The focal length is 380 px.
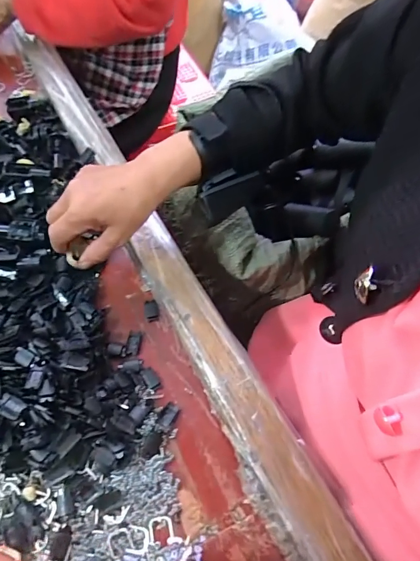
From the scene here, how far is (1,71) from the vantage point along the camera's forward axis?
0.56 meters

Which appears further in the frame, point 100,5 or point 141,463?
point 100,5

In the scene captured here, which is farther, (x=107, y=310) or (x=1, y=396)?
(x=107, y=310)

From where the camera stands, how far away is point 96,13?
1.638 ft

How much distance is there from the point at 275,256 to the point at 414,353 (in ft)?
0.85

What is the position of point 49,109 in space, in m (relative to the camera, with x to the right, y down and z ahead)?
(-0.226, -0.238, 0.521)

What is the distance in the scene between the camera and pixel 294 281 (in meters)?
0.48

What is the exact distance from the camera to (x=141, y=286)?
401mm

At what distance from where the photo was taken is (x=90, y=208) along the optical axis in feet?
1.05

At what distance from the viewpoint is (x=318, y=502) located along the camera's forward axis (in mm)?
300

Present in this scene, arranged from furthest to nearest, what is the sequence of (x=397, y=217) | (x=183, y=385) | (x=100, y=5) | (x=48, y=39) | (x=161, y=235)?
(x=48, y=39) → (x=100, y=5) → (x=161, y=235) → (x=183, y=385) → (x=397, y=217)

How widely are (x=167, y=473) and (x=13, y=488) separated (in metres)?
0.13

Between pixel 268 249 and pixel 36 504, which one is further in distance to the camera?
pixel 268 249

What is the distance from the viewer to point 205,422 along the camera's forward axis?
13.21 inches

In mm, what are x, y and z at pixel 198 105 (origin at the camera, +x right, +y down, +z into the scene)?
(-17, -196, 448)

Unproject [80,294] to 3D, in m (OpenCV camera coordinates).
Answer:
(-0.136, 0.015, 0.381)

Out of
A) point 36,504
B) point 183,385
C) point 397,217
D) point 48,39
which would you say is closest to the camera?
point 397,217

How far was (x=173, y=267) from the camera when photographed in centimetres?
39.8

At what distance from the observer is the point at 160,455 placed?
1.026 feet

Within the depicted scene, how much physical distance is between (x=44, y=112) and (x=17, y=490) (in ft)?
1.56

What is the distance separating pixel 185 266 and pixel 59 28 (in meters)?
0.39

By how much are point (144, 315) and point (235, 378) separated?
0.369 feet
